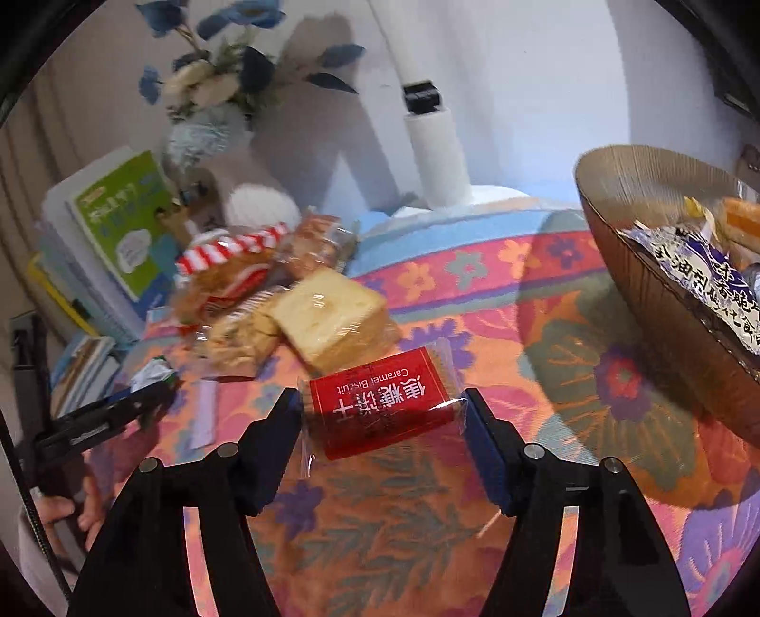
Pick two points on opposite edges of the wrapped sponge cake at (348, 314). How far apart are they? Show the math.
Physical span ≈ 5.4 cm
Edges: (293, 351), (379, 294)
Span in the image = √((379 − 293)² + (351 − 294)²) = 103 px
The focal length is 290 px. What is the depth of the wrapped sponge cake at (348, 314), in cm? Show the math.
Depth = focal length × physical span / span in the image = 290 × 5.4 / 103 = 15.2 cm
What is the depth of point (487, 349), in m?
0.145
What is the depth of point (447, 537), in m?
0.086
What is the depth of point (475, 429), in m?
0.088
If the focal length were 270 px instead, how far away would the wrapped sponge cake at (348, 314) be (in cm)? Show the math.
Depth = focal length × physical span / span in the image = 270 × 5.4 / 103 = 14.2 cm
